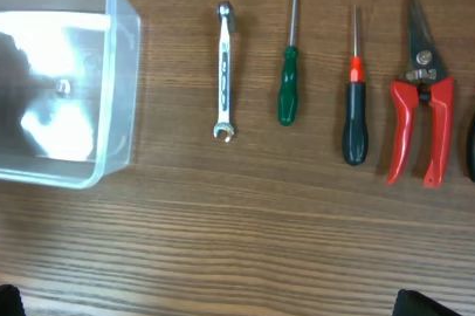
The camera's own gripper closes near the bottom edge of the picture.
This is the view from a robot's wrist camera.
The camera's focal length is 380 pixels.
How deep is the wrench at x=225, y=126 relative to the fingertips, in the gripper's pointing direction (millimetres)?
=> roughly 288 millimetres
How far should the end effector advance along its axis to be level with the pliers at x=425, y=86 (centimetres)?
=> roughly 27.0 centimetres
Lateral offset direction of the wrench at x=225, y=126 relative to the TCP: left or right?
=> right
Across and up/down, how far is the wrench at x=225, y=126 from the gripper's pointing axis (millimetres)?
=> right by 16 millimetres, then down by 49 millimetres
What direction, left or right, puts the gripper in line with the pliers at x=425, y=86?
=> right
